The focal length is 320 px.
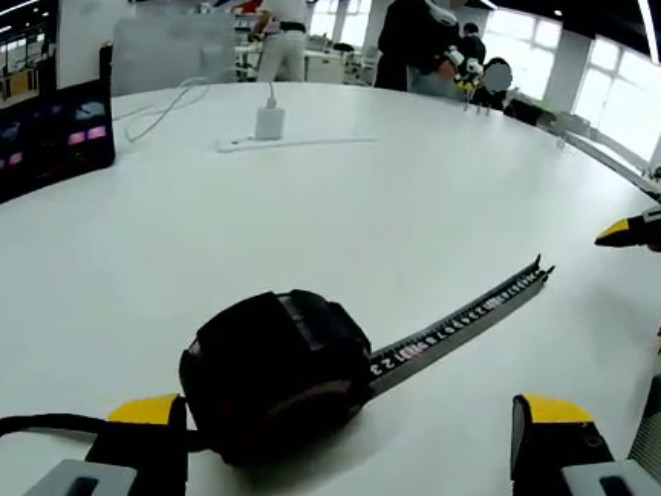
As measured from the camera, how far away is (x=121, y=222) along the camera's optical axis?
28.0cm

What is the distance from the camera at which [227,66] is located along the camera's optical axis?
95.6cm

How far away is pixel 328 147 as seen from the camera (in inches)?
20.26

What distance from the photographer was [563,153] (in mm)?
1038

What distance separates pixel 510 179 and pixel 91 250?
0.674 meters

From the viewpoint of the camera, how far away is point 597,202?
1.988ft

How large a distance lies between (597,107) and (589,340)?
5532 millimetres

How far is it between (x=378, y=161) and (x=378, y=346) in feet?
1.147

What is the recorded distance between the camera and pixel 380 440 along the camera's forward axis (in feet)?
0.516

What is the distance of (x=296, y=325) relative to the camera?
0.374ft

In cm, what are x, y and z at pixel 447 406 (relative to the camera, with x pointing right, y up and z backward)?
(7.2, -10.1, -17.7)

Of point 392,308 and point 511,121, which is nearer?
point 392,308

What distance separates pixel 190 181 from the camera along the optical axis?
364mm

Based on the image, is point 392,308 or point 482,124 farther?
point 482,124

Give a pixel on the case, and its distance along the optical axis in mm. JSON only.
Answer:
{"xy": [280, 372], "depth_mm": 103}

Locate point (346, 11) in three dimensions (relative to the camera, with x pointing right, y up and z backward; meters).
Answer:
(0.212, 4.890, -5.390)

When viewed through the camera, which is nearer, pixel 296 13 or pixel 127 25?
pixel 127 25

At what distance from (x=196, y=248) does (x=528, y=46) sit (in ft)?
20.404
